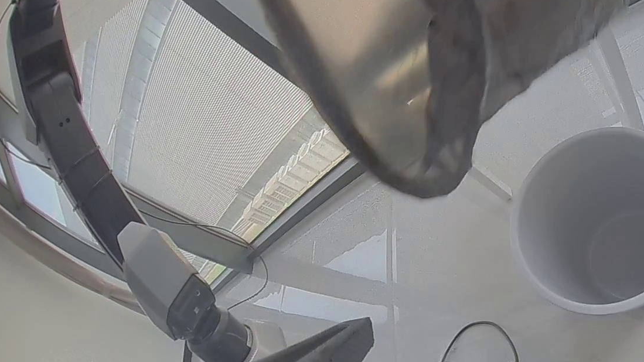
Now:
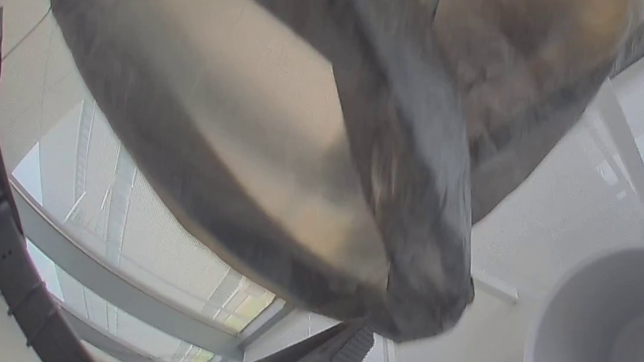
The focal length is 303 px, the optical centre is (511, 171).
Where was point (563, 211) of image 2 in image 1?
[559, 125]
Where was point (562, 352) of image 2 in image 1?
[544, 222]
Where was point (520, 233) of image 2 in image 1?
[518, 143]
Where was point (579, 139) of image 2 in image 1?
[580, 65]
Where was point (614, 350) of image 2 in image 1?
[591, 242]
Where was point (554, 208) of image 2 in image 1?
[551, 122]
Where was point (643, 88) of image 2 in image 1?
out of view
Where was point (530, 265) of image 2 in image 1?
[525, 169]
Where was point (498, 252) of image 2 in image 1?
[500, 159]
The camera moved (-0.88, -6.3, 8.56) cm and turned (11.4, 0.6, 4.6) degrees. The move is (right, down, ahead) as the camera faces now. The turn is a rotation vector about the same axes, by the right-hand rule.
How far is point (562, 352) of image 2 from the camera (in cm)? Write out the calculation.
Same point in image 1: (544, 222)
Lens distortion: too large to triangulate
Depth ~ 33.0 cm
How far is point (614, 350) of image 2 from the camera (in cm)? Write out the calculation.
Same point in image 1: (591, 242)
Lens distortion: too large to triangulate
Depth ~ 44.1 cm
